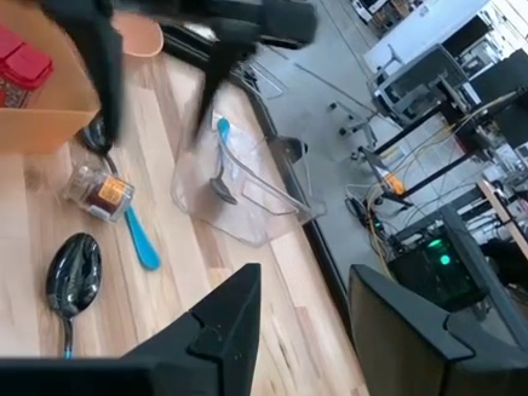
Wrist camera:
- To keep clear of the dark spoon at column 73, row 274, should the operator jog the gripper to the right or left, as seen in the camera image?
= right
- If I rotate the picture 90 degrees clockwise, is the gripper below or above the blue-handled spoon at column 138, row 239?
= below
